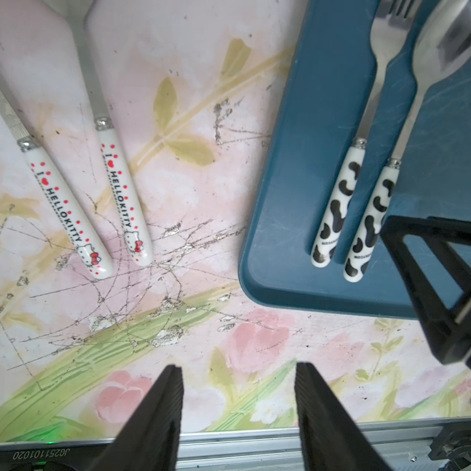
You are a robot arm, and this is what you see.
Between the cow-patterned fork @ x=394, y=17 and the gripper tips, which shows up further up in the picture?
the cow-patterned fork @ x=394, y=17

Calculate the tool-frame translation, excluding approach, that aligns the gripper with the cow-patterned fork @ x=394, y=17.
right by 8.4 centimeters, up by 12.1 centimeters

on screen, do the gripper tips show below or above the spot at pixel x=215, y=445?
above

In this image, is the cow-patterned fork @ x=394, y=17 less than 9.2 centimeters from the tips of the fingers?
nope

